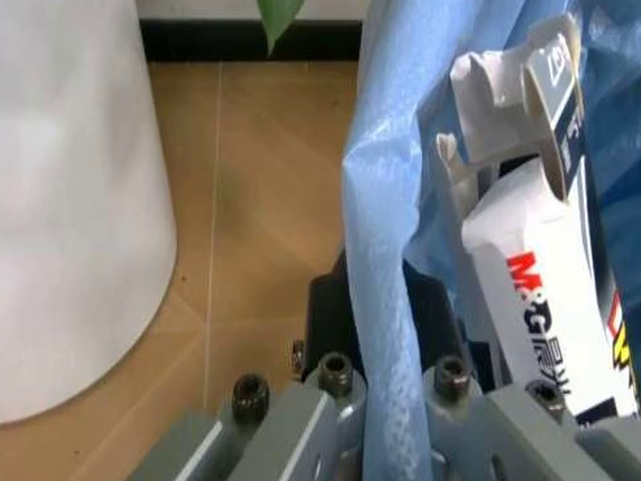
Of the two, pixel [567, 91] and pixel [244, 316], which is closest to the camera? pixel [567, 91]
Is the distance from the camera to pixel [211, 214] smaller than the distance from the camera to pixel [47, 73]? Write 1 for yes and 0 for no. 0
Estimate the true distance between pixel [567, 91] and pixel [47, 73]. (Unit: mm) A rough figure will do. approximately 346 millimetres
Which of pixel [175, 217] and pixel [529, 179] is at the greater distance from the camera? pixel [175, 217]
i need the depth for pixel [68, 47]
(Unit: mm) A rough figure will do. approximately 328 millimetres
